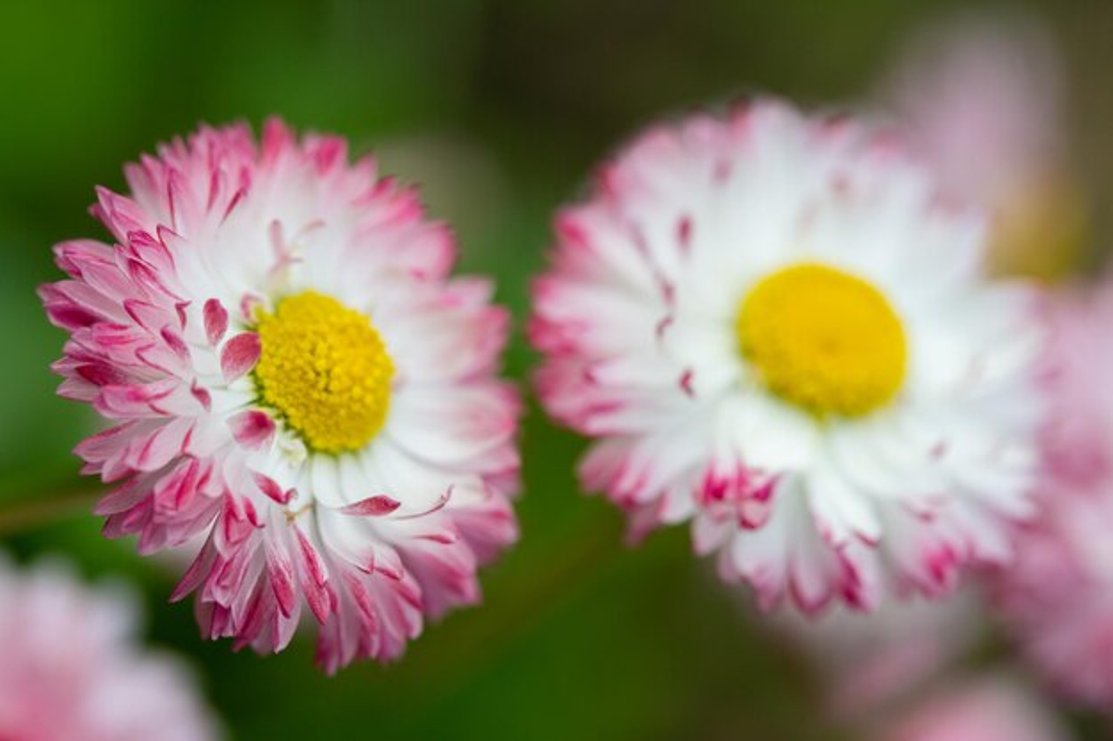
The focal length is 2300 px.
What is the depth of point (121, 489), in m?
0.12
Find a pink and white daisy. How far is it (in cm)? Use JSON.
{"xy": [292, 388], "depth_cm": 13.2}
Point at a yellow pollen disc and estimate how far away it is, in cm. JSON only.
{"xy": [824, 340], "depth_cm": 15.1}
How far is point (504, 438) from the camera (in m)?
0.14
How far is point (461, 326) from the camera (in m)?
0.14
